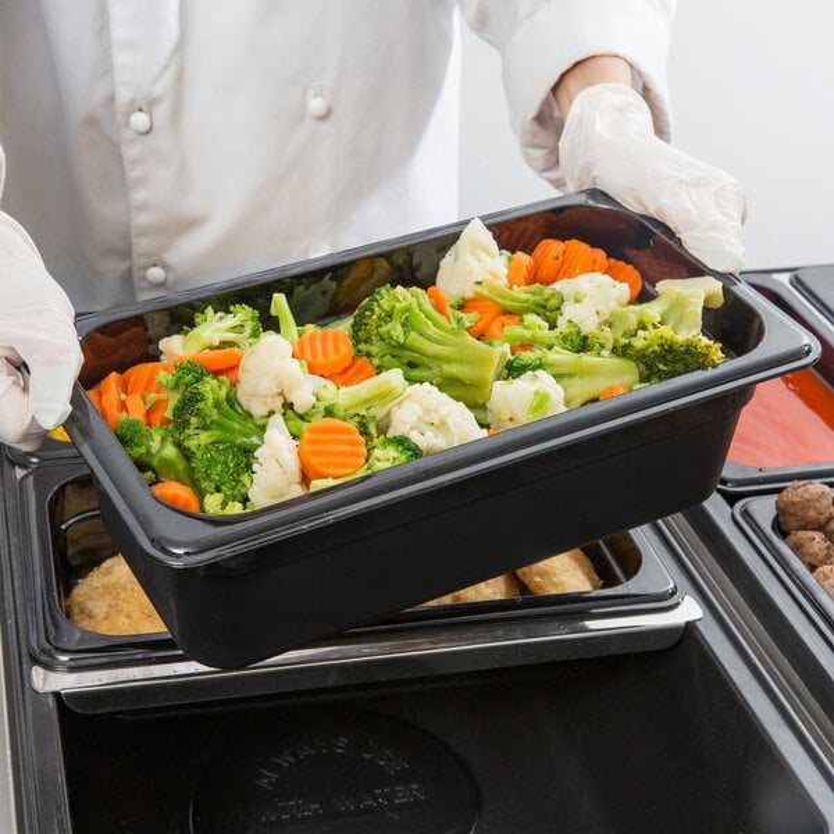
- the broccoli floret seen at (424, 344) depth (from camera) (mm): 797
- Euclidean distance the broccoli floret seen at (424, 344) to the white latex glove seen at (652, 174) (mm): 188
- lens-to-breaded food piece seen at (483, 591) distance (mm): 854
- the cauliflower floret seen at (431, 419) distance from viewpoint (mm): 755
